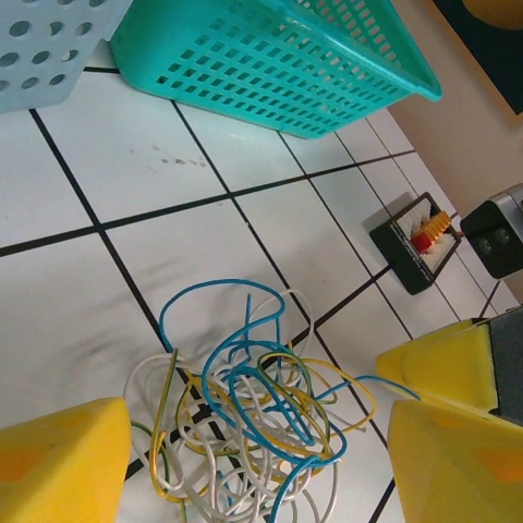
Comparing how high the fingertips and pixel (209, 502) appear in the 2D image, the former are higher.
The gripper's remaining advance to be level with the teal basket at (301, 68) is 226 millimeters.
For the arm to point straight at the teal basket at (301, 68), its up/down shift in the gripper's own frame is 63 millimeters up.
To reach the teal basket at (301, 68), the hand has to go right.
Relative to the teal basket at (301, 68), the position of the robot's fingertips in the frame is lower.
